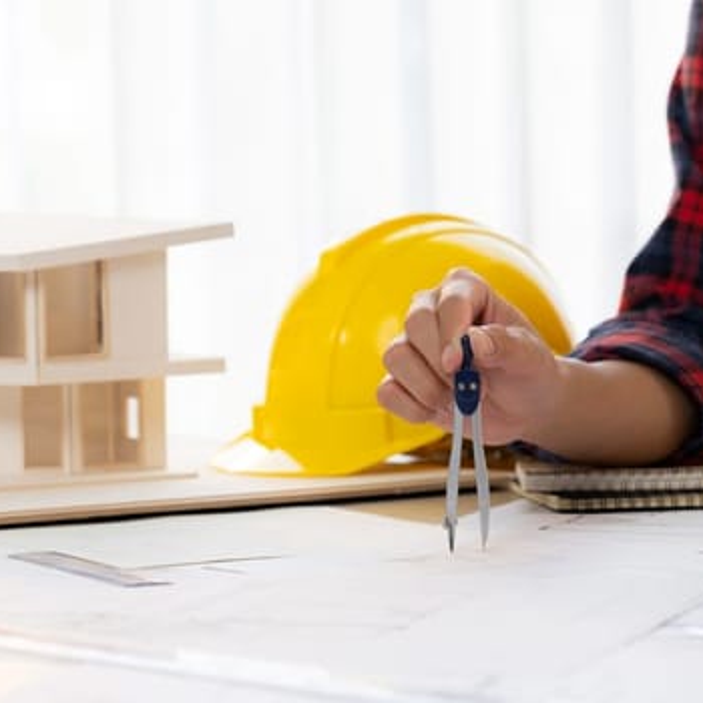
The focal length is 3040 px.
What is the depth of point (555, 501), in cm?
201.8
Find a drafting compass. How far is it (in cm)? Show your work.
Pixel: (477, 450)
Edge pixels: (464, 336), (481, 547)
Apparent size = √((481 − 464)² + (547 − 336)²) = 212 px
Physical size ≈ 13.3 cm
Distance from the camera = focal length × physical size ÷ apparent size = 3040 × 13.3 ÷ 212 = 190.7 cm
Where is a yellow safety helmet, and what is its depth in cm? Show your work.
Pixel: (358, 338)
Edge pixels: (233, 471), (487, 229)
Apparent size = √((487 − 233)² + (471 − 229)²) = 351 px
Physical size ≈ 25.8 cm
Distance from the camera = focal length × physical size ÷ apparent size = 3040 × 25.8 ÷ 351 = 223.5 cm
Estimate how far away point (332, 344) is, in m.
2.236
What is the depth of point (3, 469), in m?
2.152
